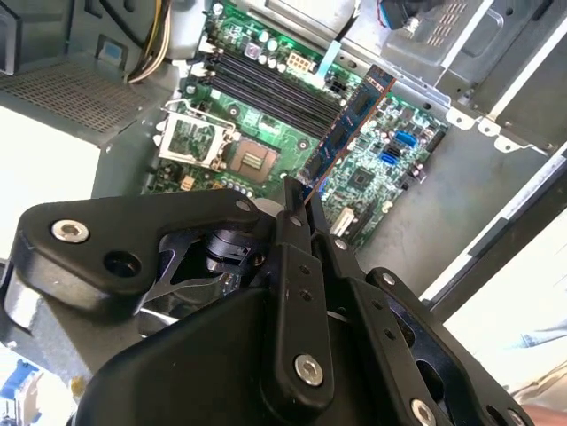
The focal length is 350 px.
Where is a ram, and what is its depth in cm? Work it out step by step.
Pixel: (350, 124)
Edge pixels: (307, 184), (384, 71)
Apparent span = sqrt((384 - 307)^2 + (184 - 71)^2) = 137 px
Actual span: about 5.5 cm
Distance from the camera = focal length * actual span / apparent span = 350 * 5.5 / 137 = 14.1 cm
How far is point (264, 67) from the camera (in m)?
0.308
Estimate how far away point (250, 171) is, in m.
0.363
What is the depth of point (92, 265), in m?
0.065
